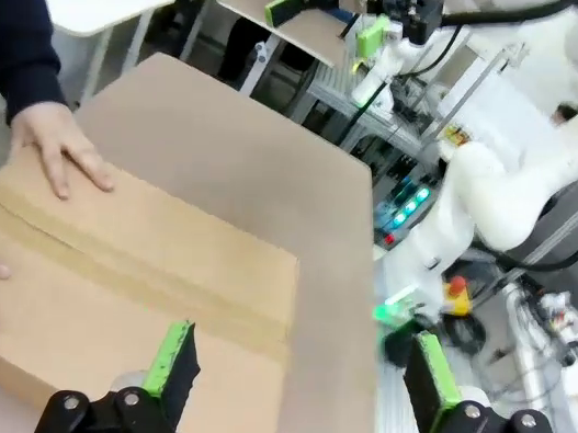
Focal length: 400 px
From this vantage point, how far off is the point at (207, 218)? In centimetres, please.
44.1 cm

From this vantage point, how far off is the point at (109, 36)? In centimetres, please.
103.2 cm

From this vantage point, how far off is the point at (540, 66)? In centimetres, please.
235.7 cm

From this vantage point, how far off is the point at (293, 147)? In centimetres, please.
84.9 cm

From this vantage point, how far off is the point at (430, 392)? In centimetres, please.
10.5 cm

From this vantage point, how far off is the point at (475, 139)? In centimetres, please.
178.7 cm

